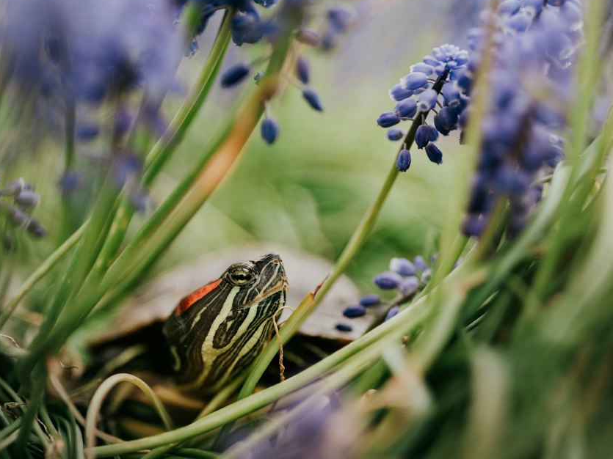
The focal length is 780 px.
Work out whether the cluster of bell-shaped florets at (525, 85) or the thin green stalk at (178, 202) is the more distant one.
the thin green stalk

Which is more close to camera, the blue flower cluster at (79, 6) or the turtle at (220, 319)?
the blue flower cluster

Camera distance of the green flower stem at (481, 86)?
approx. 15.9 centimeters

